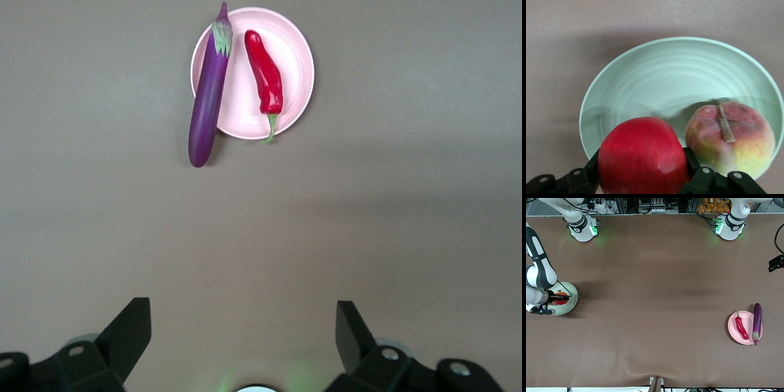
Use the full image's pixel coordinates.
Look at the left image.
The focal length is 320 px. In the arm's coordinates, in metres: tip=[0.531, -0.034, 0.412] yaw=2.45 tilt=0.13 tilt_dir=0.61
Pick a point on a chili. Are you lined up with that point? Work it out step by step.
Chili: at (265, 70)
Where the gripper would land: (266, 184)
Offset right in the image ~ 0.003 m
Offset up in the image ~ 0.188 m
Image right, in the arm's axes = (cos(yaw), sin(yaw)) = (cos(2.45), sin(2.45)) = (-0.770, 0.638)
Image up, in the arm's axes = (-sin(yaw), cos(yaw)) = (-0.638, -0.770)
Move = offset right * image right + offset up * image up = 0.003 * (-0.770, 0.638) + 0.188 * (-0.638, -0.770) = (-0.122, -0.143) m
New position = tip + move = (0.531, -0.034) + (-0.122, -0.143) = (0.409, -0.177) m
Distance to move = sqrt((-0.122)**2 + (-0.143)**2) = 0.188 m
Lined up (within 0.02 m)? 0.188 >= 0.02, so no
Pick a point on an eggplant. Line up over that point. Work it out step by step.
Eggplant: at (207, 98)
Where the gripper would land: (266, 184)
Offset right in the image ~ -0.084 m
Offset up in the image ~ 0.145 m
Image right, in the arm's axes = (cos(yaw), sin(yaw)) = (cos(2.45), sin(2.45)) = (-0.770, 0.638)
Image up, in the arm's axes = (-sin(yaw), cos(yaw)) = (-0.638, -0.770)
Move = offset right * image right + offset up * image up = -0.084 * (-0.770, 0.638) + 0.145 * (-0.638, -0.770) = (-0.028, -0.165) m
New position = tip + move = (0.531, -0.034) + (-0.028, -0.165) = (0.503, -0.199) m
Distance to move = sqrt((-0.028)**2 + (-0.165)**2) = 0.167 m
Already lined up (within 0.02 m)? 0.167 >= 0.02, so no
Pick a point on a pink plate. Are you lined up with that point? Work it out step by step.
Pink plate: at (295, 81)
Where the gripper would land: (266, 184)
Offset right in the image ~ 0.051 m
Offset up in the image ~ 0.175 m
Image right, in the arm's axes = (cos(yaw), sin(yaw)) = (cos(2.45), sin(2.45)) = (-0.770, 0.638)
Image up, in the arm's axes = (-sin(yaw), cos(yaw)) = (-0.638, -0.770)
Move = offset right * image right + offset up * image up = 0.051 * (-0.770, 0.638) + 0.175 * (-0.638, -0.770) = (-0.151, -0.102) m
New position = tip + move = (0.531, -0.034) + (-0.151, -0.102) = (0.380, -0.136) m
Distance to move = sqrt((-0.151)**2 + (-0.102)**2) = 0.182 m
Lined up (within 0.02 m)? 0.182 >= 0.02, so no
